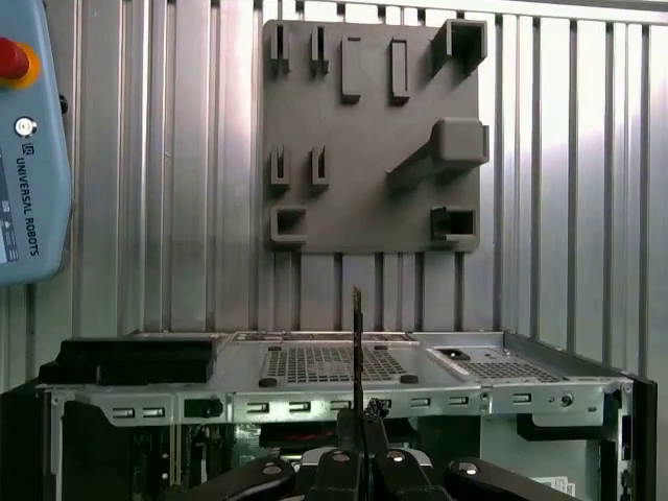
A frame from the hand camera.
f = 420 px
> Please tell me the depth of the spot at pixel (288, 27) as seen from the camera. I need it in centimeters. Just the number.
38.2
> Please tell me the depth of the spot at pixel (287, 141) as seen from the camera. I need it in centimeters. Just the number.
38.2
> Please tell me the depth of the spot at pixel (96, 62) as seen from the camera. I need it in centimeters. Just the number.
37.1
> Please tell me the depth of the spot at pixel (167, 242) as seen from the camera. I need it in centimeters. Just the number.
37.9
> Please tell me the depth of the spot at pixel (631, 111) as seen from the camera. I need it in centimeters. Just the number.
42.1
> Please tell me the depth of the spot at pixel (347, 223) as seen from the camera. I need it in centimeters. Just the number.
38.8
